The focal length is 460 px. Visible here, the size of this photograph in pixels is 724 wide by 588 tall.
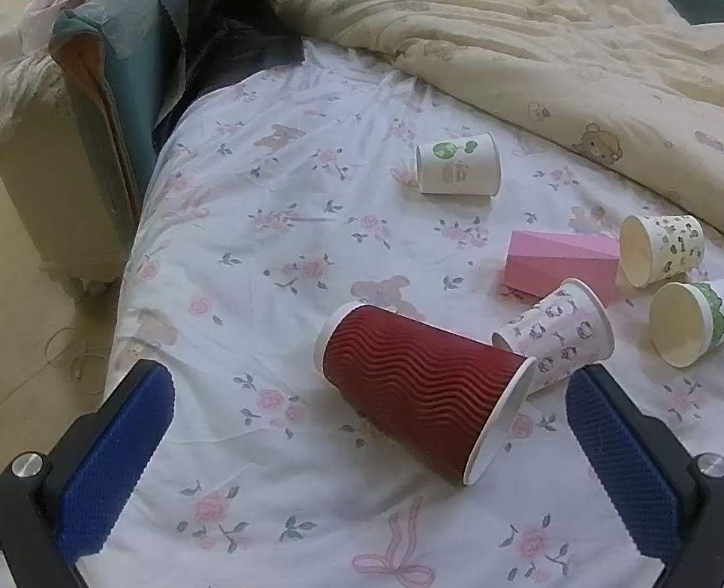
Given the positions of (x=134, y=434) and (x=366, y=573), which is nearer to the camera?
(x=134, y=434)

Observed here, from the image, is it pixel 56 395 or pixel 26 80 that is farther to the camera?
pixel 56 395

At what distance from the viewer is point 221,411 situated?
294 mm

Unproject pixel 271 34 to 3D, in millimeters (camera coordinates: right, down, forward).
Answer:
(-197, -546, 859)

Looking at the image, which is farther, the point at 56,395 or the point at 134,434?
the point at 56,395

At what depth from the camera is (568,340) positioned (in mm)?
286

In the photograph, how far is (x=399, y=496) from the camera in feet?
0.879

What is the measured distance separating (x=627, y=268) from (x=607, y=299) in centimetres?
7.9

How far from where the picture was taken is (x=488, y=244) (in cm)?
42.6

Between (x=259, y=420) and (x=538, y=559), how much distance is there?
199 millimetres

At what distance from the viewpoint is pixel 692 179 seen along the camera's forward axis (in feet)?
1.341

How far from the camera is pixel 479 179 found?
44.4 cm

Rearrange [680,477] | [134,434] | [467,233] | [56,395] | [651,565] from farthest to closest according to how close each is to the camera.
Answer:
1. [56,395]
2. [467,233]
3. [651,565]
4. [134,434]
5. [680,477]

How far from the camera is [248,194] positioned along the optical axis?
45.3cm

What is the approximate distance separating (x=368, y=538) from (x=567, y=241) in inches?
10.62

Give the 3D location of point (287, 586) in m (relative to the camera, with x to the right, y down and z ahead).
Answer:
(-0.042, 0.167, 0.222)

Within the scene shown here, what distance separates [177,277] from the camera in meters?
0.362

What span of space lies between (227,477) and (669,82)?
2.644 ft

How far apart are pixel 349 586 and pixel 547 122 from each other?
0.539 m

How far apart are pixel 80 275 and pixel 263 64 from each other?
60.8 cm

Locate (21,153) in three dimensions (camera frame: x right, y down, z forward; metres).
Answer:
(-0.589, -0.218, 0.610)

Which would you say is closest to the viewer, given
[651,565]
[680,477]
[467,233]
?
[680,477]

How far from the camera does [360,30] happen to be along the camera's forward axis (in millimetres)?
740
